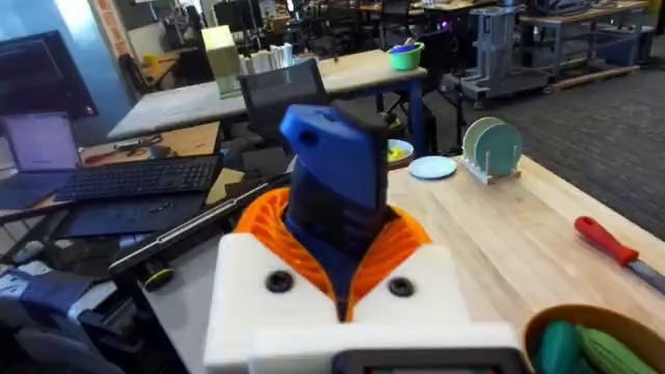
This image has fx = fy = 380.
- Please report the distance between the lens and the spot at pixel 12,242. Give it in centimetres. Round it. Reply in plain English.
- From the lens, the spot at pixel 12,242 is about 240 cm away.
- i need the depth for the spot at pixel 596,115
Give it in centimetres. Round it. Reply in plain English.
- The spot at pixel 596,115 lies at roughly 336 cm from the camera.
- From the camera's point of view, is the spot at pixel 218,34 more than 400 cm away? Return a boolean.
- false
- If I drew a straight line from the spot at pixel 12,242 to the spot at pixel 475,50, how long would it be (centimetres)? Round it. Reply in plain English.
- The spot at pixel 12,242 and the spot at pixel 475,50 are 455 cm apart.
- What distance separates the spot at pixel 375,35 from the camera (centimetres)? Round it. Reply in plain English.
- The range from the camera to the spot at pixel 375,35 is 475 cm.
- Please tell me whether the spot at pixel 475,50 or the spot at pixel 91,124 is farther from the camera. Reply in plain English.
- Depth comparison of the spot at pixel 475,50 and the spot at pixel 91,124: the farther is the spot at pixel 475,50.
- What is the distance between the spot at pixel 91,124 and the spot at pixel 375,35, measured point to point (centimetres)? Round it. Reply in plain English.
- The vector from the spot at pixel 91,124 to the spot at pixel 375,35 has a length of 337 cm.
